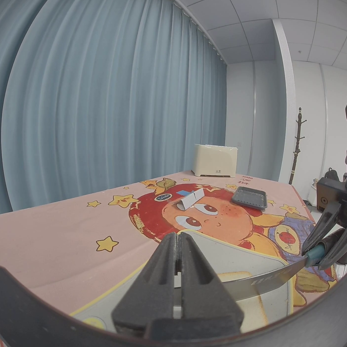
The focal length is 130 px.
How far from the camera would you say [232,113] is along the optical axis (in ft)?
8.229

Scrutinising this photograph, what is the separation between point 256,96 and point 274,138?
951mm

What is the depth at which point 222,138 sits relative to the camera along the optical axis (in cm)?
255.7

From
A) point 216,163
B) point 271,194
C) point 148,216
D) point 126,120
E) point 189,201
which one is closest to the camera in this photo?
point 148,216

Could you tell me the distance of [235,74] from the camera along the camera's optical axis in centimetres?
225.1

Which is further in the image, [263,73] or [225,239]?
[263,73]

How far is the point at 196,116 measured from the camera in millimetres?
1635

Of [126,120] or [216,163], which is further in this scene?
[126,120]

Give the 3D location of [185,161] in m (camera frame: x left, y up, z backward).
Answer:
(-0.148, 0.147, -1.610)

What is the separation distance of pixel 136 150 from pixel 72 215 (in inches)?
34.45

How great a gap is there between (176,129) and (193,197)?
115.4cm

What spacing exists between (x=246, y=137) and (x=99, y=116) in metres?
2.683

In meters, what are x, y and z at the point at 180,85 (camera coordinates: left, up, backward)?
(-0.077, 0.991, -1.258)

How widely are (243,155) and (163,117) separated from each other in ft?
6.932

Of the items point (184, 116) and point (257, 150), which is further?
point (257, 150)

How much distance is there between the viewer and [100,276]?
0.124 metres

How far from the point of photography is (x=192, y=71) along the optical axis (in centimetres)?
137.0

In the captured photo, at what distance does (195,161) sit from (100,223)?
1.680 feet

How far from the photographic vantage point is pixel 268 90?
1.949 meters

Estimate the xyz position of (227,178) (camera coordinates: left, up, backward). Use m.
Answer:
(-0.283, -0.025, -0.638)

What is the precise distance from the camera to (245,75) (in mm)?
2131

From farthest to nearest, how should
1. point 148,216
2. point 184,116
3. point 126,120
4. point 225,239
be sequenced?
1. point 184,116
2. point 126,120
3. point 148,216
4. point 225,239

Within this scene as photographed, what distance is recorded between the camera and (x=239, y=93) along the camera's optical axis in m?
2.321
